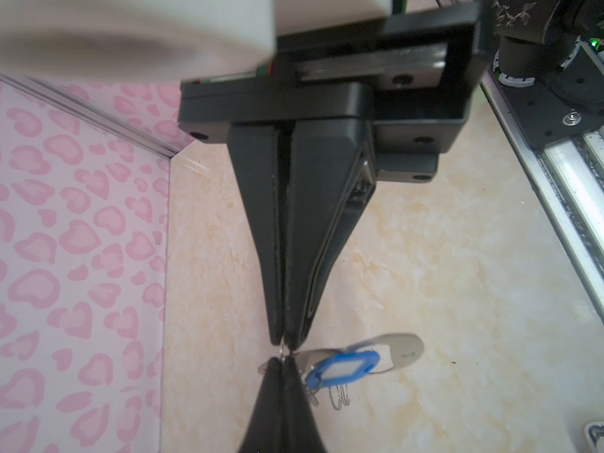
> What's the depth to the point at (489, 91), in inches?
Approximately 13.4 in.
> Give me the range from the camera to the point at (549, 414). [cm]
26.0 cm or so.
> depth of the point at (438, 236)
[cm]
It's roughly 33.8 cm from the lens.
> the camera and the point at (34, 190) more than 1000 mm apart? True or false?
false
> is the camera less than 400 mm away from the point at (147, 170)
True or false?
false
